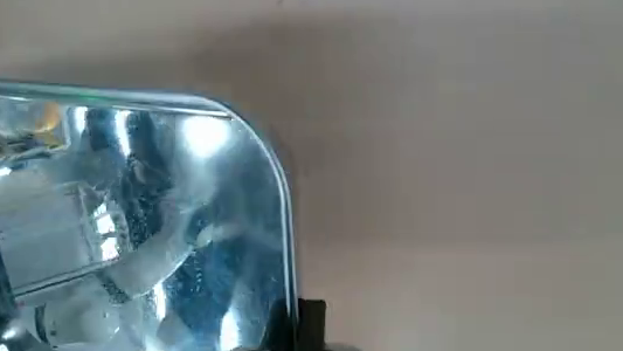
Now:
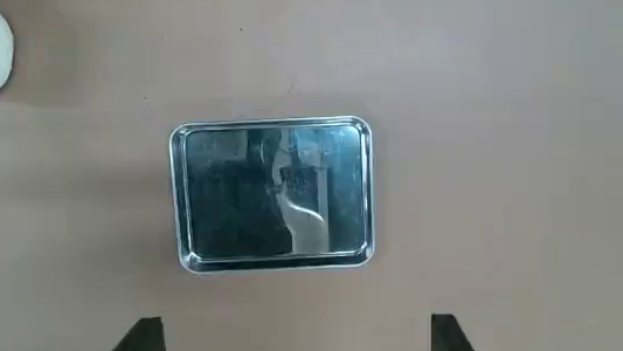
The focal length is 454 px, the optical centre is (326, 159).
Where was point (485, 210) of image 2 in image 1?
[590, 163]
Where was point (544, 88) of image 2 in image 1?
out of view
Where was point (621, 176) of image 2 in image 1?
out of view
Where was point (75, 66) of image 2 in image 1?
out of view
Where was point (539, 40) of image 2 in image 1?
out of view
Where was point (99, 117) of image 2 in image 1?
[6, 70]
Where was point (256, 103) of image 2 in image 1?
[229, 28]
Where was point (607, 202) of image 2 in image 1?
out of view
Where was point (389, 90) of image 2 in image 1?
out of view
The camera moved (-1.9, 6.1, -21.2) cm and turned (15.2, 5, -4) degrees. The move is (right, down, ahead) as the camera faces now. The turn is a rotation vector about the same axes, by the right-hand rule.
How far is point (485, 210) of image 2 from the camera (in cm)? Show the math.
Match in image 1: (590, 163)
Lens distortion: small
Corrected for the turn = (590, 163) rotated by (-15.2, -5, 4) degrees = (544, 301)
Parallax in y = 301 − 210 = 91 px
Pixels from centre = 301 − 159 = 142 px
Depth = (focal length × move down − pixels from centre × move ahead) / parallax = (454 × 6.1 − 142 × (-21.2)) / 91 = (2769.4 − (-3010.4)) / 91 = 5779.8 / 91 = 63.5 cm
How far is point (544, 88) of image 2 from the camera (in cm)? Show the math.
Match in image 1: out of view, so can't triangulate
Depth by eye ≈ 61.0 cm
